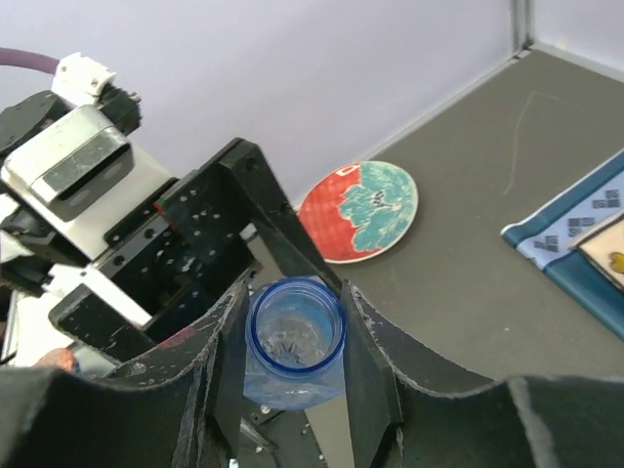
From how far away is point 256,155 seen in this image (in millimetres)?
215

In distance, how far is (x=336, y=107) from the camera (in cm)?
76.7

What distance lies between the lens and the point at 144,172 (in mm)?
207

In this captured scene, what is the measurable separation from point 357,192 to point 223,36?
1.105ft

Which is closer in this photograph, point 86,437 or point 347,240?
point 86,437

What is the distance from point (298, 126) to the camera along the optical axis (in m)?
0.76

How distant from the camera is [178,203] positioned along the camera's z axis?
0.20 meters

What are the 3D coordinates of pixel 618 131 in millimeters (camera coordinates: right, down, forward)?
(463, -155, 606)

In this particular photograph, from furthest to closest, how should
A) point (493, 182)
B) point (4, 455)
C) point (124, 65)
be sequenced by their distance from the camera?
point (493, 182) > point (124, 65) > point (4, 455)

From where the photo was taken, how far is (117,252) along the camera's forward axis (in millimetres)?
194

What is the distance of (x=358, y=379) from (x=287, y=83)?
67.3 cm

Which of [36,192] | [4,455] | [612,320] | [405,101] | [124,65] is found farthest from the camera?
[405,101]

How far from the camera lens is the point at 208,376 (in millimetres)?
77

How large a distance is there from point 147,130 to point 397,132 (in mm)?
470

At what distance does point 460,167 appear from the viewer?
0.69 meters

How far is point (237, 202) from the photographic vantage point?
228 millimetres

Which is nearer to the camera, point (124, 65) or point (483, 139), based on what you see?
point (124, 65)

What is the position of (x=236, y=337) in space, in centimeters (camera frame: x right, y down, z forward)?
(-1.9, 2.6, 10.1)

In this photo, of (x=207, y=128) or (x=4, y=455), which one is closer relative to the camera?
(x=4, y=455)

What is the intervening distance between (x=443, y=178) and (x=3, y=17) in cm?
66.7

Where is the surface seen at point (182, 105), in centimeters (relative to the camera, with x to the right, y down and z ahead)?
(-21.1, -20.9, 65.4)

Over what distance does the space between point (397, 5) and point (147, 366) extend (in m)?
0.77

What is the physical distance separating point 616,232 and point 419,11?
1.596 feet
